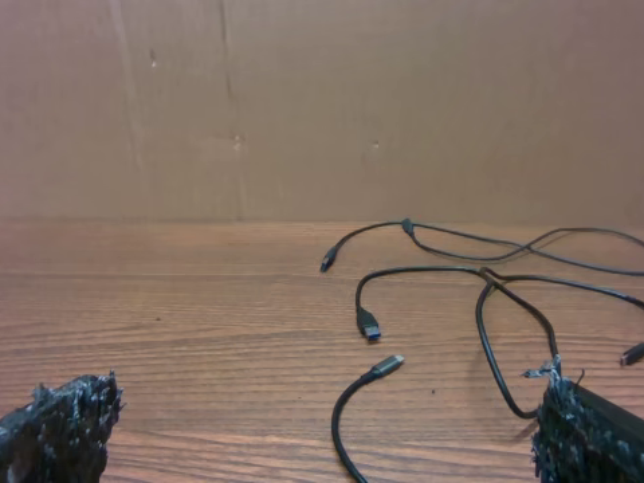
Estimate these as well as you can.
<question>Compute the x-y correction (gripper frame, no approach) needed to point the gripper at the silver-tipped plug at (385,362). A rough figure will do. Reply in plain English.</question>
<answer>To center the silver-tipped plug at (385,362) on the tool axis, the gripper moves 4 centimetres to the right and 17 centimetres down.</answer>
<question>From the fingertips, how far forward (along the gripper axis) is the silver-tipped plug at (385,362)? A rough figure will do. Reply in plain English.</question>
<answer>In the gripper's forward direction, the gap from the tips to the silver-tipped plug at (385,362) measures 21 centimetres.</answer>
